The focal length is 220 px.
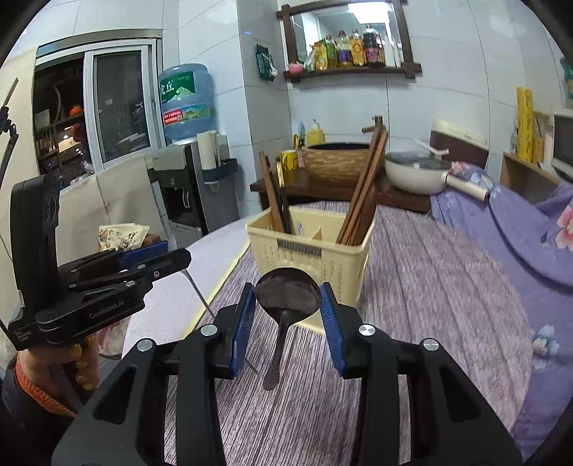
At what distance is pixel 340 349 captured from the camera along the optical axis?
6.9 centimetres

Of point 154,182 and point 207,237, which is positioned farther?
point 154,182

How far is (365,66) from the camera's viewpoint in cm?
81.5

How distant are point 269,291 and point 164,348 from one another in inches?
2.73

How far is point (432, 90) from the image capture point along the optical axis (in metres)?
0.765

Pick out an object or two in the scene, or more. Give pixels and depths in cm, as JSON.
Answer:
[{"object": "dark metal spoon", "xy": [288, 295], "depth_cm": 12.4}]

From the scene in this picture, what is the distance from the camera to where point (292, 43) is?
0.959 metres

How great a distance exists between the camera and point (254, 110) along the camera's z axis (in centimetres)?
95.6

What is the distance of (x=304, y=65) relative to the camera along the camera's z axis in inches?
37.54

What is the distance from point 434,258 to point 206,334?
0.467 metres

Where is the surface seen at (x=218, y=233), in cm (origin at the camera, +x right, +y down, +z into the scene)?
(-18.9, 0.5, 59.3)

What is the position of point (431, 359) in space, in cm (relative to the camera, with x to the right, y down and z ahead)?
(4.8, 4.3, 5.3)

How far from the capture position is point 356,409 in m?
0.178

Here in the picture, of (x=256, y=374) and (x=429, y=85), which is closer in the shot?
(x=256, y=374)

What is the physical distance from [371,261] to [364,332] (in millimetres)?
372

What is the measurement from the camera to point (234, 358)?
6.6 cm

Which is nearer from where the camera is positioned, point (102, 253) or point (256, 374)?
point (102, 253)

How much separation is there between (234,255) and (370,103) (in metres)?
1.048
